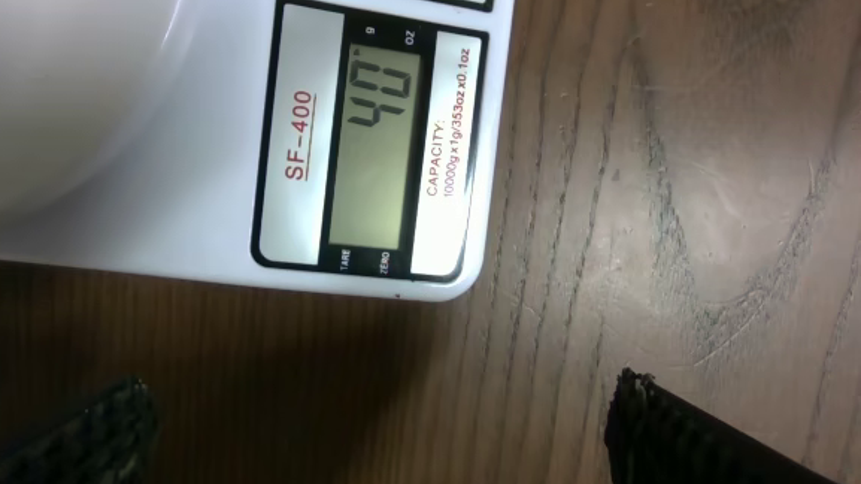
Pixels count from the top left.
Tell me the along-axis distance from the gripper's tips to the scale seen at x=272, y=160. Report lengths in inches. 1.9 inches
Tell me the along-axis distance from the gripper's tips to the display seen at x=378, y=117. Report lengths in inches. 2.3 inches
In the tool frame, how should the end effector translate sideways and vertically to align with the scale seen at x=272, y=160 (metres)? 0.028 metres to the left, 0.035 metres up
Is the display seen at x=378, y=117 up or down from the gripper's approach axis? up
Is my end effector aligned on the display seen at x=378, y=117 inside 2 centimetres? no
